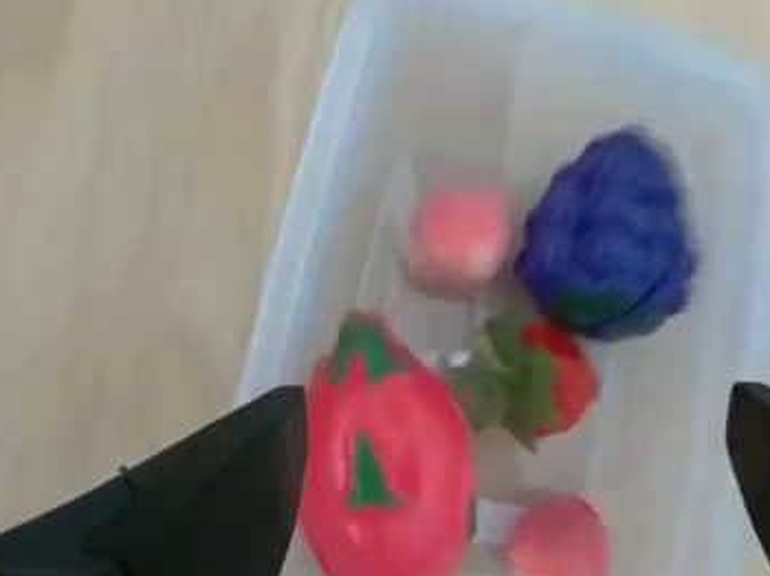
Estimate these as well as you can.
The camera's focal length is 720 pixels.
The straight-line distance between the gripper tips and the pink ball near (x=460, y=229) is 93 millimetres.
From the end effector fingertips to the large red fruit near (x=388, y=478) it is 62 millimetres.
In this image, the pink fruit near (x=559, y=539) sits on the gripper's right.
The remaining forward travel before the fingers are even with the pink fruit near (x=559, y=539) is 62 millimetres.
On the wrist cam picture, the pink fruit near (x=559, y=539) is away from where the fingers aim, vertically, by 75 millimetres down.
